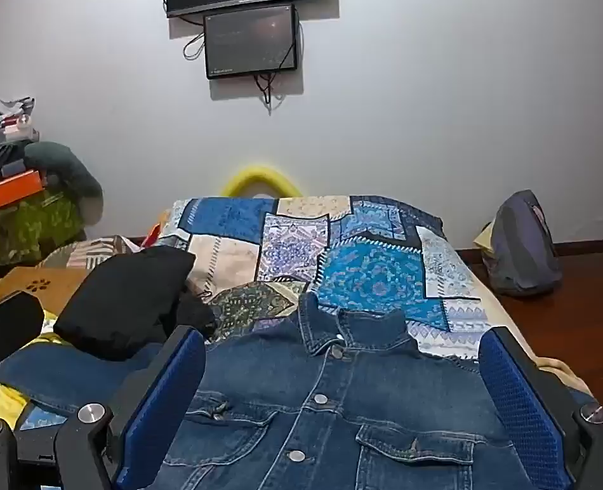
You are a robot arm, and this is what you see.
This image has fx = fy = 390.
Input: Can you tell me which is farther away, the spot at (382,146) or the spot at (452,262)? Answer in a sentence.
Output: Of the spot at (382,146) and the spot at (452,262), the one farther from the camera is the spot at (382,146).
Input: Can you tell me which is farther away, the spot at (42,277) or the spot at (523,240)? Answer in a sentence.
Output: Of the spot at (42,277) and the spot at (523,240), the one farther from the camera is the spot at (523,240).
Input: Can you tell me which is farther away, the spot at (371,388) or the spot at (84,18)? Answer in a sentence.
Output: Of the spot at (371,388) and the spot at (84,18), the one farther from the camera is the spot at (84,18).
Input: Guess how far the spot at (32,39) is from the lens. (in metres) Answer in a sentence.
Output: The range from the camera to the spot at (32,39) is 1.52 meters.
